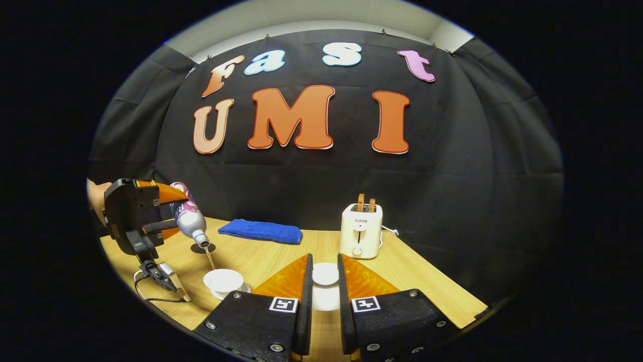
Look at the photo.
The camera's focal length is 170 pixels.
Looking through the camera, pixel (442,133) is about 52.0 centimeters away.
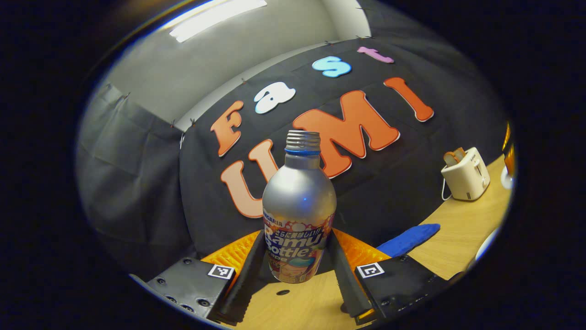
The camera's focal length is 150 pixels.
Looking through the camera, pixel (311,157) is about 9.7 centimeters away.
